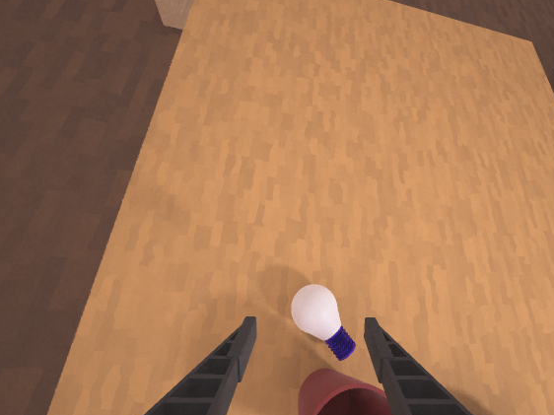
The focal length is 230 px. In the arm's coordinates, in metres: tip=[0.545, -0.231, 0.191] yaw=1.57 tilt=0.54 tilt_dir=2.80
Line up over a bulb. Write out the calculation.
Bulb: pixel (321, 318)
Spot straight below the gripper: (287, 314)
Gap right in the picture ≈ 0.029 m
Gap up in the picture ≈ -0.001 m
Picture right, in the arm's axes = (cos(yaw), sin(yaw)) = (cos(1.57), sin(1.57)) = (0.001, 1.000)
Picture up, in the arm's axes = (-sin(yaw), cos(yaw)) = (-1.000, 0.001)
Move = gap right × picture right + gap up × picture up = 0.029 × (0.001, 1.000) + (-0.001) × (-1.000, 0.001) = (0.001, 0.029) m
Goal = tip + move = (0.545, -0.231) + (0.001, 0.029) = (0.546, -0.202) m
Distance to move = √(0.001² + 0.029²) = 0.029 m
Lined up already (within 0.02 m)? 0.029 ≥ 0.02, so no
